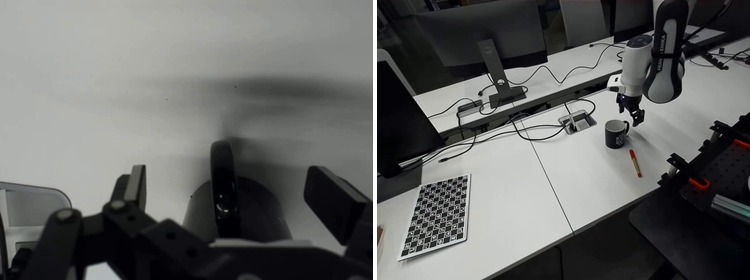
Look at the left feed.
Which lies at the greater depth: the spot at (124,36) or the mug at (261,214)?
spot at (124,36)
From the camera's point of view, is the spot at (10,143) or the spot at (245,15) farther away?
spot at (10,143)
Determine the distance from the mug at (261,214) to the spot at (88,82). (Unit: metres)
0.180
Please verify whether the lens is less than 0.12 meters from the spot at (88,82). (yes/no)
No
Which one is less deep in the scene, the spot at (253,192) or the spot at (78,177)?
spot at (253,192)
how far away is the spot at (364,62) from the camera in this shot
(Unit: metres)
0.224
